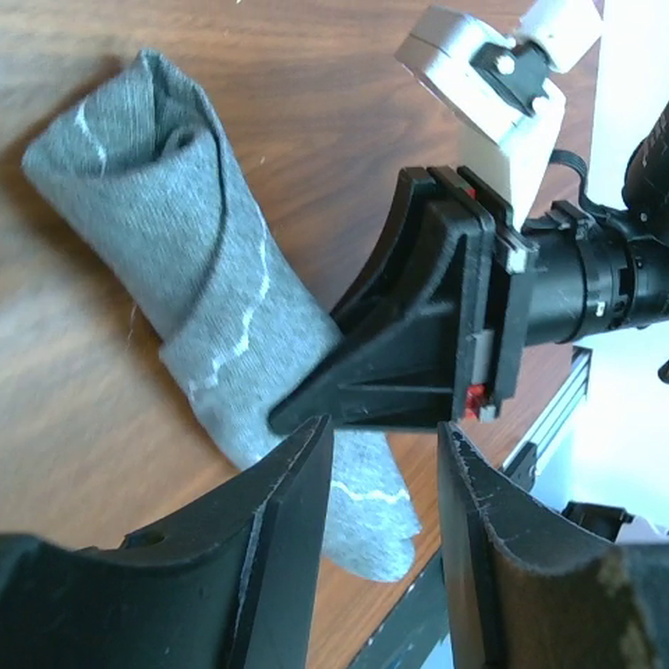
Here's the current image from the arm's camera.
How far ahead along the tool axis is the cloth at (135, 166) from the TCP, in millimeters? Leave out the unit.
76
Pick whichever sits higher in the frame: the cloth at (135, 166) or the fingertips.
the cloth at (135, 166)
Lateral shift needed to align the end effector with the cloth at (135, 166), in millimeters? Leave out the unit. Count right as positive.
-80
